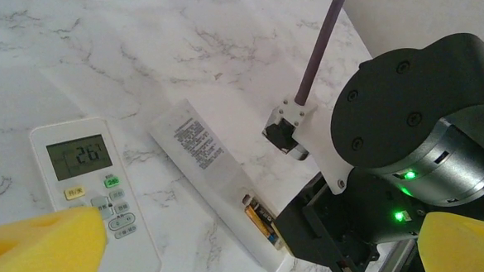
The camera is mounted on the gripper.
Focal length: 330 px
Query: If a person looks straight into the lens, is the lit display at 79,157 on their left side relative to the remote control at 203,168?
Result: No.
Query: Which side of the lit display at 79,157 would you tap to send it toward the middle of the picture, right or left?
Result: Left.
